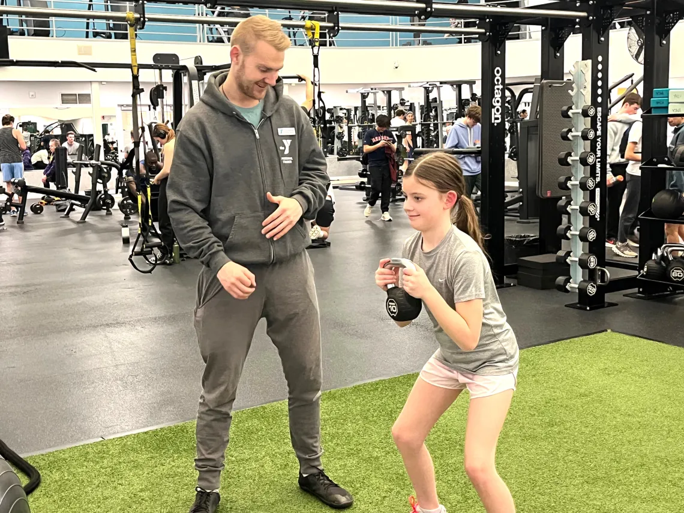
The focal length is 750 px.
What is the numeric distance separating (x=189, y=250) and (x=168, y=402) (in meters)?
1.62

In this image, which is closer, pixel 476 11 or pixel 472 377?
pixel 472 377

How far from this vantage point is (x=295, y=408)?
258 cm

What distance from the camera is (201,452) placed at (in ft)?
8.06

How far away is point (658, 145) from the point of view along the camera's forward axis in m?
5.38

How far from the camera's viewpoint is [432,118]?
655 inches

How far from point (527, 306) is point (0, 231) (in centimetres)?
844

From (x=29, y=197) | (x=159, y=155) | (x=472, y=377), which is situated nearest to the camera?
(x=472, y=377)

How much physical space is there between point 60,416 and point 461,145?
595 centimetres

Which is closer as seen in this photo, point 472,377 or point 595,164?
point 472,377

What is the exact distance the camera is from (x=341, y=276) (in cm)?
695

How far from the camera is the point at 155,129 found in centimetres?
730

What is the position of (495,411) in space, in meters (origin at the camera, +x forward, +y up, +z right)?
(1.92, -0.40, 0.39)

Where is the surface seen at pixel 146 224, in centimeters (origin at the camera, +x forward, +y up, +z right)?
(575, 25, -150)

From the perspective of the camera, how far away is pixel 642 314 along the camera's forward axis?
5.29 metres

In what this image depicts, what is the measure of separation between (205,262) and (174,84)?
19.8 ft

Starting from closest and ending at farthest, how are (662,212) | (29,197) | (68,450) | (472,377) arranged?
1. (472,377)
2. (68,450)
3. (662,212)
4. (29,197)

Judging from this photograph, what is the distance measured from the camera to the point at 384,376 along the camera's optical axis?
4039 mm

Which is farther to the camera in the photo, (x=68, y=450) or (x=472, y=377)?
(x=68, y=450)

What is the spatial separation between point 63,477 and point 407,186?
6.02 ft

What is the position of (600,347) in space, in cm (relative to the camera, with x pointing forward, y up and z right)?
(446, -54, 154)

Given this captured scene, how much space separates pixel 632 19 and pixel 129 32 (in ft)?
12.2

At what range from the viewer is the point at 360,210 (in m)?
12.5
